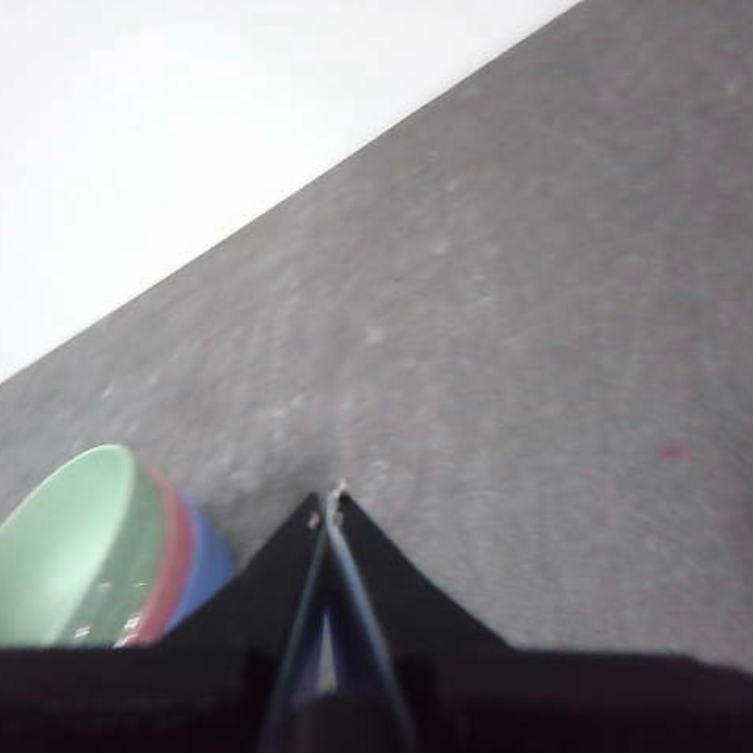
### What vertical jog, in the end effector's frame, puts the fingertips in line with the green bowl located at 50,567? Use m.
0.192 meters down.

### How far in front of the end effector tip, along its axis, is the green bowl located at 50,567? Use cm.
24.4 centimeters.

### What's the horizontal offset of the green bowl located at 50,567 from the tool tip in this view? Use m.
0.167 meters left.

